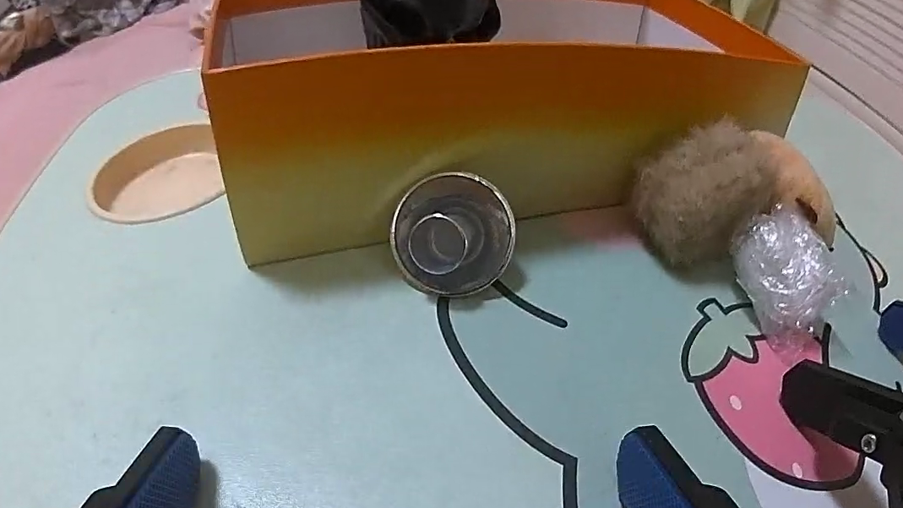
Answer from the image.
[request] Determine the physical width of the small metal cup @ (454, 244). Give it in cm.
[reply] Roughly 3.7cm
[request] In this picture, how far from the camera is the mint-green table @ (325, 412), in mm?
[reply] Roughly 122mm
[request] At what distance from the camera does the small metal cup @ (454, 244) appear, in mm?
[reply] Roughly 152mm
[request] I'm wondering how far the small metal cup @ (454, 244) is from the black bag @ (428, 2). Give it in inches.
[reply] Roughly 3.3in
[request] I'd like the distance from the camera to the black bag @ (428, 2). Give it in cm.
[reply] Roughly 15.6cm
